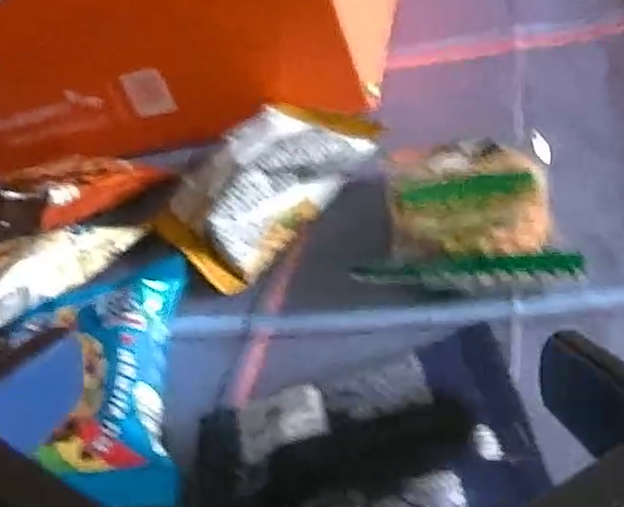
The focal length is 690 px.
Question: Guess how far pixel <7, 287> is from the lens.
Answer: 233 mm.

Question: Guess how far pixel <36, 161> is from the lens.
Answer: 364 mm.

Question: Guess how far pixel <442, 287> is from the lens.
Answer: 217 mm.

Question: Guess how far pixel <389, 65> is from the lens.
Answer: 340 mm.

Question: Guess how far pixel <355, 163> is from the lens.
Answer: 284 mm.

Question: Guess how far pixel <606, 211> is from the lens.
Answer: 218 mm.

